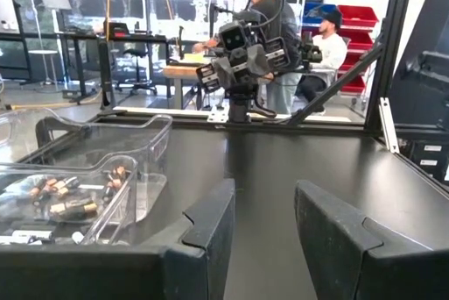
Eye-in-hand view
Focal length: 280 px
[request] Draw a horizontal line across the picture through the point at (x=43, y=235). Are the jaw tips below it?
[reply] no
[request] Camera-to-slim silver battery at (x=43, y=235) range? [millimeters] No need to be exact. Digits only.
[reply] 313
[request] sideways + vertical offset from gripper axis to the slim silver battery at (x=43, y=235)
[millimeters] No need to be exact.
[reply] 230 to the left, 146 down
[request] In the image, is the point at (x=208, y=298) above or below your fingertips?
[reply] below
